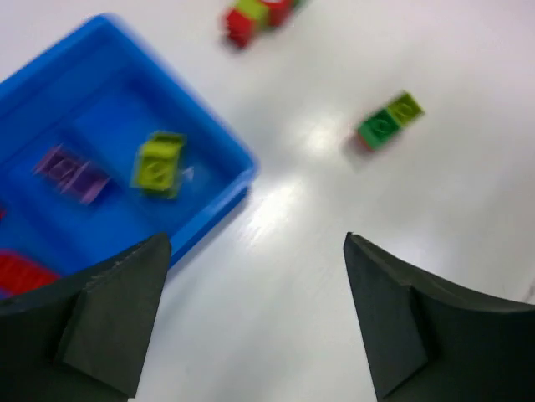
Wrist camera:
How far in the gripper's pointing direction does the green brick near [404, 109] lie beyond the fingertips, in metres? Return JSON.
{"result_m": 0.207}
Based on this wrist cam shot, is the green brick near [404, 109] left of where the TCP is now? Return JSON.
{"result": false}
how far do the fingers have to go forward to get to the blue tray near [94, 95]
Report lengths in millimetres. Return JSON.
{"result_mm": 220}
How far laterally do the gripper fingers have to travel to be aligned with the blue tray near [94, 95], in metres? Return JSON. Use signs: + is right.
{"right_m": -0.175}
